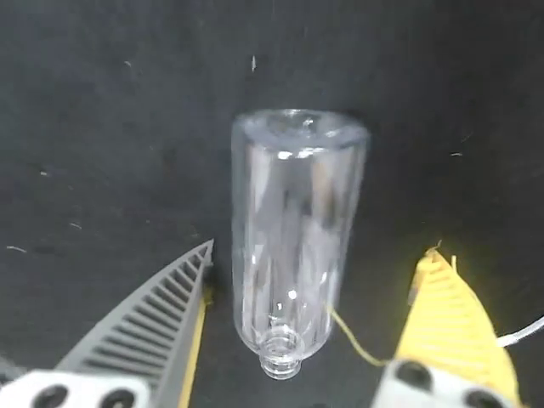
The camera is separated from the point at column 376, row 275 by 15.5 cm.
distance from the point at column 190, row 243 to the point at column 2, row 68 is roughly 8.8 cm
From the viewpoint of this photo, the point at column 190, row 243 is 15.4 cm away.
